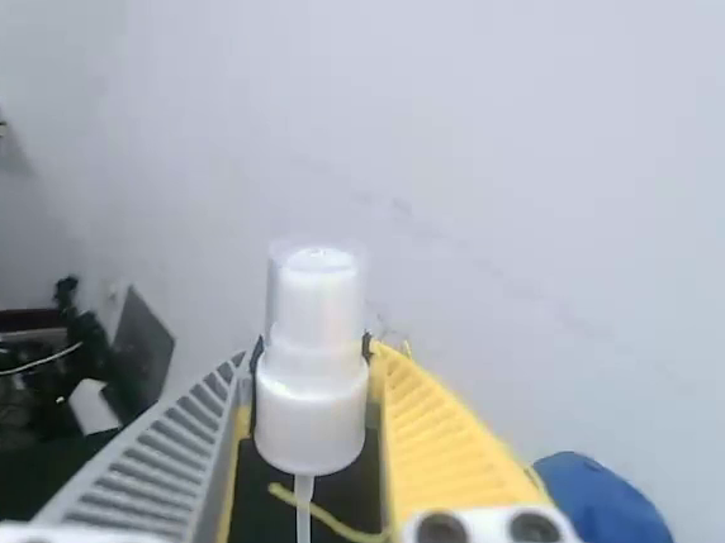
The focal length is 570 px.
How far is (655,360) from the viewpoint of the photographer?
384mm

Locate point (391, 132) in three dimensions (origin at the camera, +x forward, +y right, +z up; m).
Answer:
(0.500, 0.025, 0.122)

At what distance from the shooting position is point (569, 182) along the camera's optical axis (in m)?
0.41

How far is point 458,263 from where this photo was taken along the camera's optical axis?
18.47 inches

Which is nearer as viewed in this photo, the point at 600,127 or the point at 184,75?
the point at 600,127

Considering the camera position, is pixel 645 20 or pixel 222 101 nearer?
pixel 645 20

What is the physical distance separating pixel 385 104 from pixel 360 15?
0.284 ft

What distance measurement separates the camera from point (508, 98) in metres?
0.43

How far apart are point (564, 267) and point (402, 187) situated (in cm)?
15.1

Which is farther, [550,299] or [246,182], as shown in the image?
[246,182]

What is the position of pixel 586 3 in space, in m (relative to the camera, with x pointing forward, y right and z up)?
(0.396, 0.153, 0.184)

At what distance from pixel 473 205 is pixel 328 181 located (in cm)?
15.4

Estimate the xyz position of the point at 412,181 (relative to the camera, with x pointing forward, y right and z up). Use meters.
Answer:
(0.490, 0.043, 0.077)

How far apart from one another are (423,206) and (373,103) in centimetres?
10.8

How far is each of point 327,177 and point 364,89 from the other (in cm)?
8.9

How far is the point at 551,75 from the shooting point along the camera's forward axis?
1.356 ft

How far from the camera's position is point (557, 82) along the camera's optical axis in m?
0.41

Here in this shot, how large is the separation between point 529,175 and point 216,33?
0.41m

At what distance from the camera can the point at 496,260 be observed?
1.471 ft

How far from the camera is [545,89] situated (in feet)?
1.37

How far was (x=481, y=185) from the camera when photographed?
0.45 m
